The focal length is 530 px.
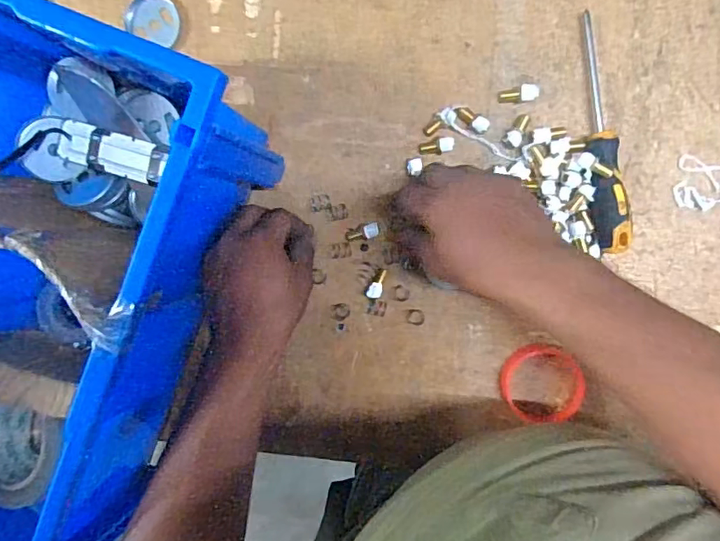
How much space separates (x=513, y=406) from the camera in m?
0.452

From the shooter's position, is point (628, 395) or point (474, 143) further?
point (474, 143)

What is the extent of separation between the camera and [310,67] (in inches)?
18.75

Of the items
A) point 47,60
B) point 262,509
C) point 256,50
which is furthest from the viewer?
point 262,509

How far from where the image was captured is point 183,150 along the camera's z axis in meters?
0.320

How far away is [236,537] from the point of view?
37.6cm

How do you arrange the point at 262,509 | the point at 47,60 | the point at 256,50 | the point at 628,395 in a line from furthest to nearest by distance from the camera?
1. the point at 262,509
2. the point at 256,50
3. the point at 47,60
4. the point at 628,395

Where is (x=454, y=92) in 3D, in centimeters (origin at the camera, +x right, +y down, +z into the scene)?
(8.1, -15.2, 45.9)

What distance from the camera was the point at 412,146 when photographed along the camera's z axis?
0.469 metres

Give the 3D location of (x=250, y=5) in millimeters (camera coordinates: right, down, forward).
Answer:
(-97, -236, 484)

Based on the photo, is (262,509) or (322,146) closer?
(322,146)

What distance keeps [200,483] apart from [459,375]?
23.6 centimetres

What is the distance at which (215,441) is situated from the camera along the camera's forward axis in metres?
0.369

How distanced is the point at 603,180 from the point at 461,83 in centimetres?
14.4

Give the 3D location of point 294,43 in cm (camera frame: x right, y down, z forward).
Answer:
(-5.7, -20.1, 47.8)

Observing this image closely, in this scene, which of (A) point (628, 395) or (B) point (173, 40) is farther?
(B) point (173, 40)

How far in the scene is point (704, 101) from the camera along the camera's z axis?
43.0 centimetres

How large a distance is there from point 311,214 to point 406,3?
0.649 ft

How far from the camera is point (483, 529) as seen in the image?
26.3cm

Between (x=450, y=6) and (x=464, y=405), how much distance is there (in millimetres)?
348

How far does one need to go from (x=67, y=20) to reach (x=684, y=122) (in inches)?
17.87

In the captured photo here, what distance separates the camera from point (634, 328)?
0.303 meters

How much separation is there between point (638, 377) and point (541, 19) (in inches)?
12.08
